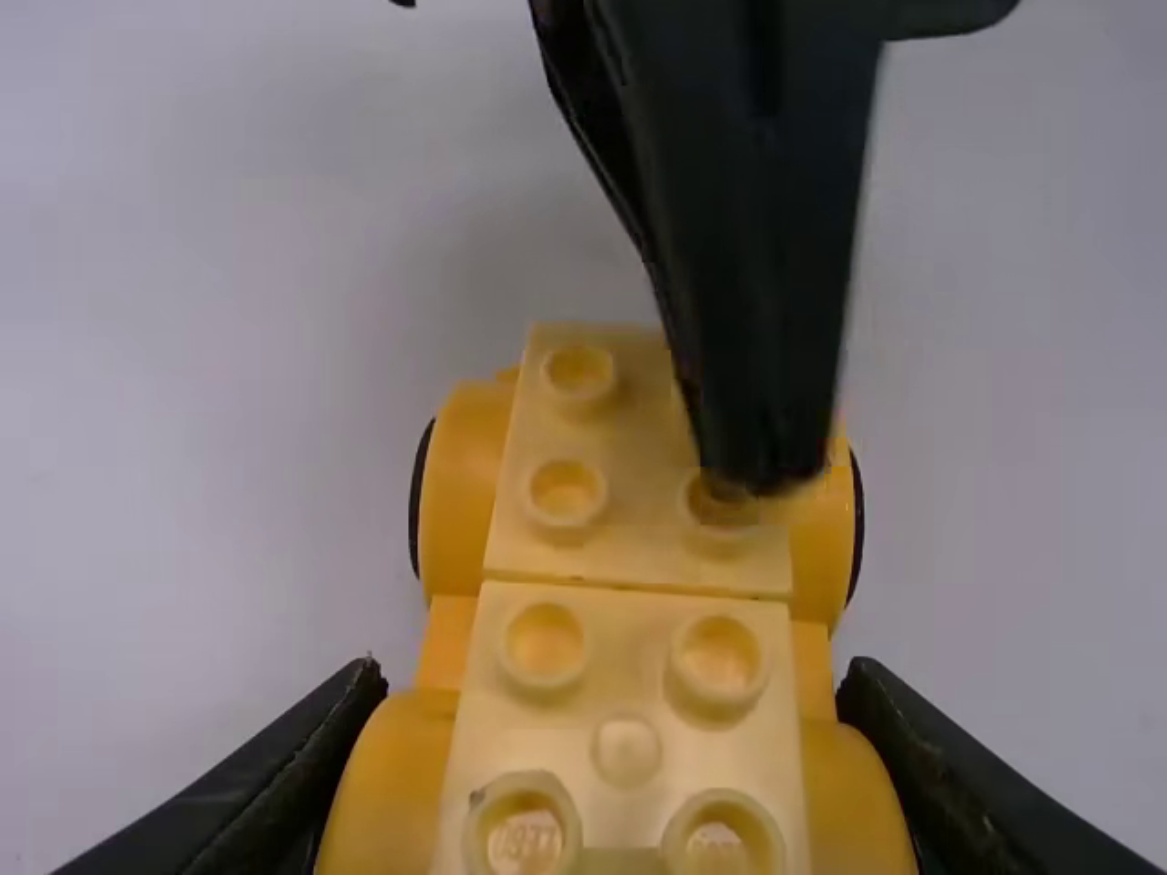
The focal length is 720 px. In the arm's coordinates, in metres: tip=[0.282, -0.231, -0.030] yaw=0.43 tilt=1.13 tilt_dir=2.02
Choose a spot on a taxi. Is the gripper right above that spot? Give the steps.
Taxi: pixel (620, 638)
Where the gripper would land: (602, 702)
Gap right in the image ≈ 0.003 m
Gap up in the image ≈ -0.005 m (as if seen from straight overhead; perspective puts the point's pixel above the landing spot)
Image right, in the arm's axes = (cos(yaw), sin(yaw)) = (cos(0.43), sin(0.43)) = (0.909, 0.417)
Image up, in the arm's axes = (-sin(yaw), cos(yaw)) = (-0.417, 0.909)
Move = gap right × image right + gap up × image up = 0.003 × (0.909, 0.417) + (-0.005) × (-0.417, 0.909) = (0.005, -0.003) m
New position = tip + move = (0.282, -0.231) + (0.005, -0.003) = (0.287, -0.234) m
Length of the move = √(0.005² + (-0.003)²) = 0.006 m
Lined up (within 0.02 m)? 0.006 < 0.02, so yes
